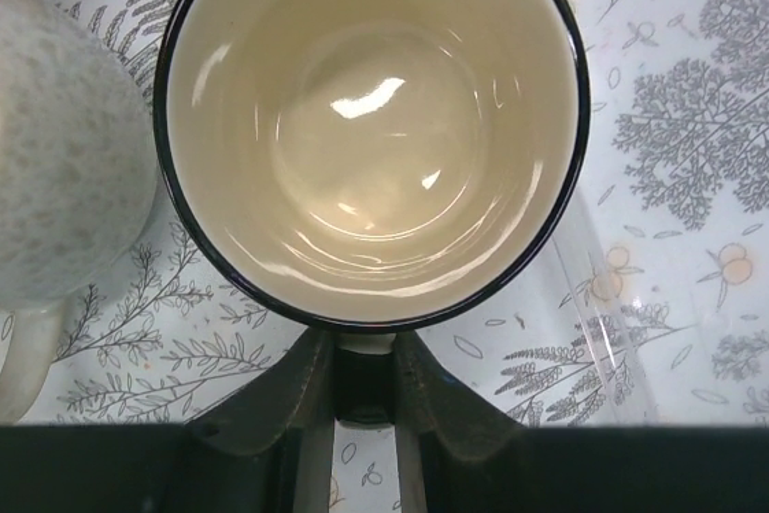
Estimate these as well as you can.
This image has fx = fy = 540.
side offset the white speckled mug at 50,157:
74 mm to the left
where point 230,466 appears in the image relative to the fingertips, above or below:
below
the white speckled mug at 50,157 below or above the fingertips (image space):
above
